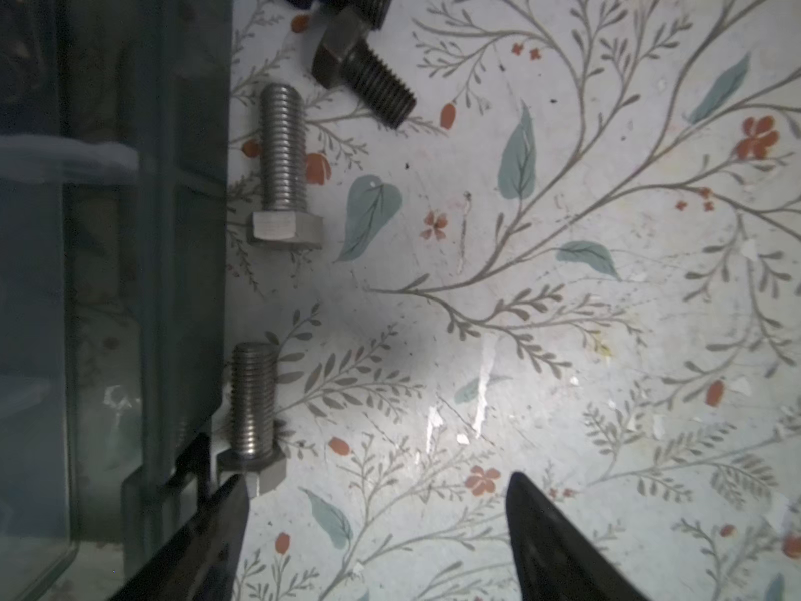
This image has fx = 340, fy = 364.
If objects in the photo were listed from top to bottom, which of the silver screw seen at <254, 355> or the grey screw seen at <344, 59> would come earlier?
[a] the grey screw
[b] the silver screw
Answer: a
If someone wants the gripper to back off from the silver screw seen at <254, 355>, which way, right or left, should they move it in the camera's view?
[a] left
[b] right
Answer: b
